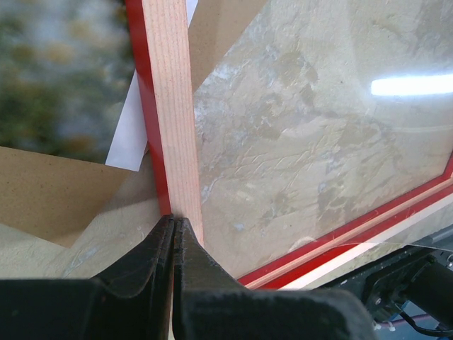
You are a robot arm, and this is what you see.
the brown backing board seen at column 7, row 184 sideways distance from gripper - 6.8 cm left
